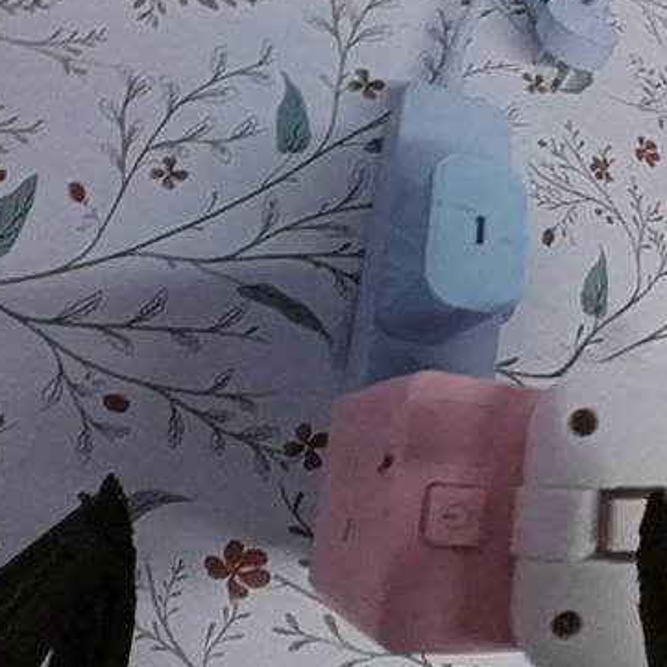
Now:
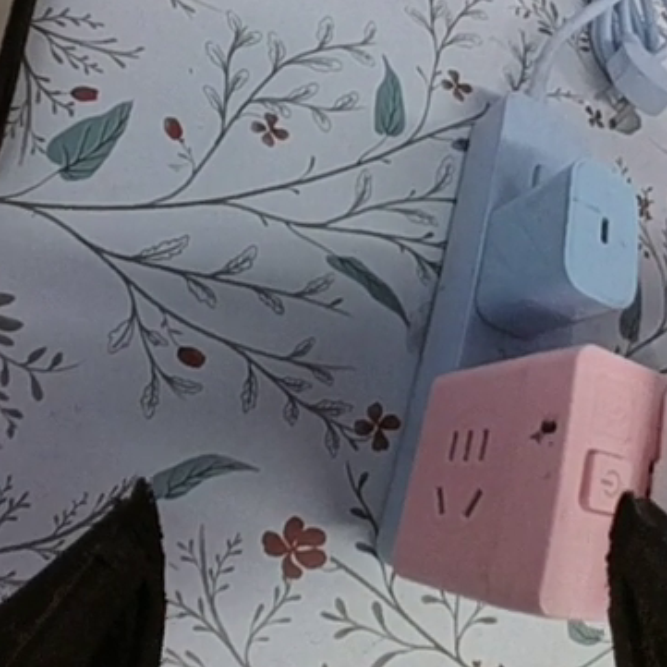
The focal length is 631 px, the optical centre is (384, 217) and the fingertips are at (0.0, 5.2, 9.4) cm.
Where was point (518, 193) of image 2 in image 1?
[408, 197]
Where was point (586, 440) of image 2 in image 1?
[425, 473]
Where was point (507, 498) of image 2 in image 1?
[364, 530]
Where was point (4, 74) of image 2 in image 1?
out of view
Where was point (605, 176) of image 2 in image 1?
[482, 169]
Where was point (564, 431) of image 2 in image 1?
[398, 466]
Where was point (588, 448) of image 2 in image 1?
[428, 481]
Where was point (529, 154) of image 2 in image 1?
[432, 148]
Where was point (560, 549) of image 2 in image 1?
[402, 586]
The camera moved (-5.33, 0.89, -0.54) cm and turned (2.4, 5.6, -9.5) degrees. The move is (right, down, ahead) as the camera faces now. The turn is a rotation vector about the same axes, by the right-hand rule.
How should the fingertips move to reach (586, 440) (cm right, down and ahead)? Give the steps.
In image 1: (425, 473)
Lens distortion: large, but it mostly cancels out here
Without the rotation = (425, 473) rotated by (-2.4, -5.6, 9.5) degrees = (318, 503)
Parallax in x = 318 - 586 = -268 px
Pixels from centre = 318 - 384 = -66 px
Depth = (focal length * move right - pixels from centre * move ahead) / parallax = (631 * (-5.33) - (-66) * (-0.54)) / (-268) = (-3363.23 - 35.64) / (-268) = -3398.87 / (-268) = 12.7 cm
Right of the camera: about 4.4 cm
Down from the camera: about 4.9 cm
From the fingertips = (right, down, depth) - fingertips = (4.4, 4.9, 12.7) - (0.0, 5.2, 9.4) = (4.4, -0.3, 3.3) cm
Would the fingertips close on that exact spot? no
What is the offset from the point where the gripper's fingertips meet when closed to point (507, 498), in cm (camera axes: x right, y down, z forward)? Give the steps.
In image 1: (364, 530)
Lens distortion: large, but it mostly cancels out here
Without the rotation = (364, 530) rotated by (-2.4, -5.6, 9.5) degrees = (245, 554)
Parallax in x = 245 - 507 = -262 px
Pixels from centre = 245 - 384 = -139 px
Depth = (focal length * move right - pixels from centre * move ahead) / parallax = (631 * (-5.33) - (-139) * (-0.54)) / (-262) = (-3363.23 - 75.06) / (-262) = -3438.29 / (-262) = 13.1 cm
Right of the camera: about 2.8 cm
Down from the camera: about 6.3 cm
From the fingertips = (right, down, depth) - fingertips = (2.8, 6.3, 13.1) - (0.0, 5.2, 9.4) = (2.8, 1.1, 3.7) cm
Would the fingertips close on that exact spot? no
